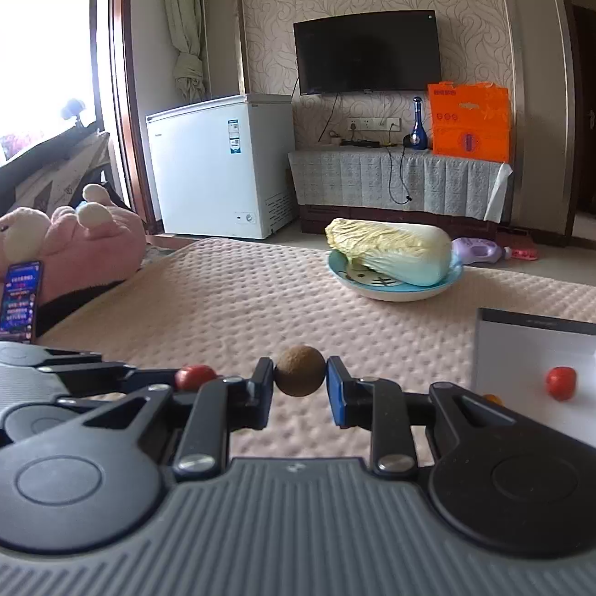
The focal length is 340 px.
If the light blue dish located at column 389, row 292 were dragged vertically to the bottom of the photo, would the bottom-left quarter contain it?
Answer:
No.
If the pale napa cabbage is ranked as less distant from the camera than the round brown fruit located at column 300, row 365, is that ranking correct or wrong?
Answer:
Wrong.
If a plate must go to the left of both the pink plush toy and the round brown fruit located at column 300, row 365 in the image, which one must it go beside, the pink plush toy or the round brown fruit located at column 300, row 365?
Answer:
The pink plush toy.
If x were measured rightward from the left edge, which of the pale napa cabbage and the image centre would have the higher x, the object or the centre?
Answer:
The object.
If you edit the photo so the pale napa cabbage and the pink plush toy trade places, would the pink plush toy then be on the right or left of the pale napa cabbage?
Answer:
Right.
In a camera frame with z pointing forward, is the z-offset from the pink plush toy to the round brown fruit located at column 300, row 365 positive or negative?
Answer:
Negative.
